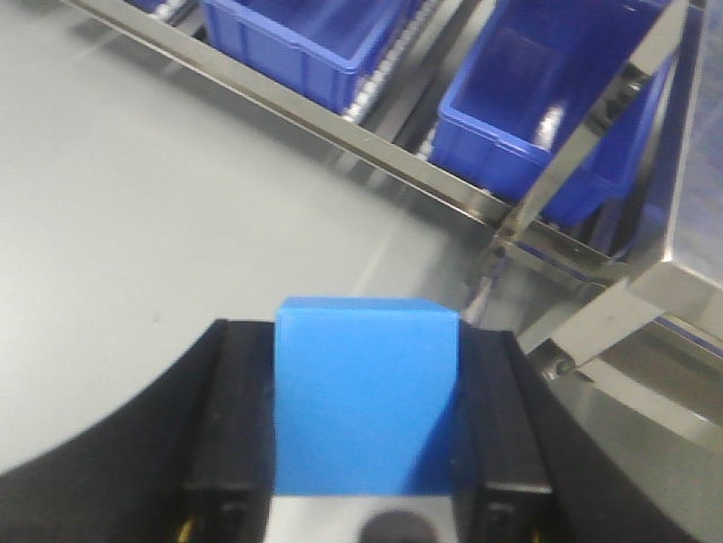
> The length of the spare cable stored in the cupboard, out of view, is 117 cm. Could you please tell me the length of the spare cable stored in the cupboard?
The spare cable is 117 cm long.
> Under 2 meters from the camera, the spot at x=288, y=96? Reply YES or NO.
YES
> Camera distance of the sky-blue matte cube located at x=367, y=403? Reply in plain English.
The sky-blue matte cube located at x=367, y=403 is at a depth of 0.111 meters.
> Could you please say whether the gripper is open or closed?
Closed around an object
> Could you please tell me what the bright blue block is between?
The dark gripper fingers
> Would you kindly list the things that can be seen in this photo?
A bright blue block, a dark gripper, darker blue bins, a metal frame and a pale grey surface are in view.
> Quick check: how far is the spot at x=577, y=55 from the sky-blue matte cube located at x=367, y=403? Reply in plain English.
The straight-line distance between the spot at x=577, y=55 and the sky-blue matte cube located at x=367, y=403 is 1.386 meters.
